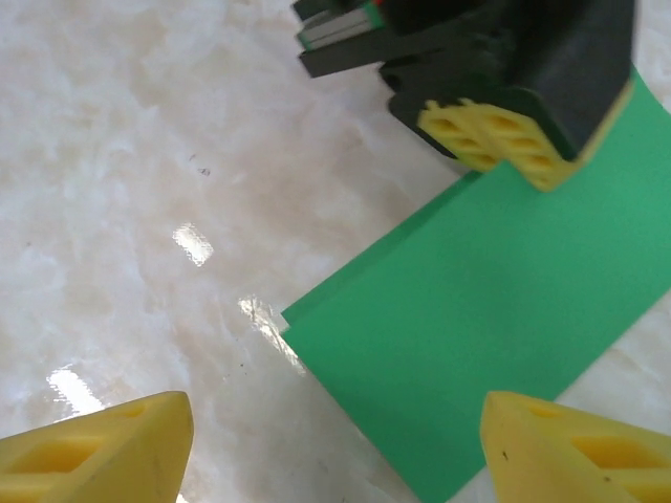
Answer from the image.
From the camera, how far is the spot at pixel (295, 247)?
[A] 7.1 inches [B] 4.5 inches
A
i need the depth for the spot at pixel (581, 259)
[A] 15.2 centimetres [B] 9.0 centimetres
A
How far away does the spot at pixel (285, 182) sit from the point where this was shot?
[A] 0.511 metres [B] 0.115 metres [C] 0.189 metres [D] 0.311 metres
C
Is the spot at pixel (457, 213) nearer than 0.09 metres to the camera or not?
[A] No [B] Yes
A
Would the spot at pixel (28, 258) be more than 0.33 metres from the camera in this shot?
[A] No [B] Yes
A
